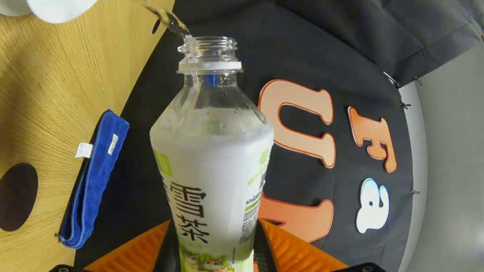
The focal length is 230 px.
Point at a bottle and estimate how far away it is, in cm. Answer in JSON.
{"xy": [211, 173], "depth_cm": 8.1}
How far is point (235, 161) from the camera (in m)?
0.080
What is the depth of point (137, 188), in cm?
48.9
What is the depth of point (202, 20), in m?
0.674
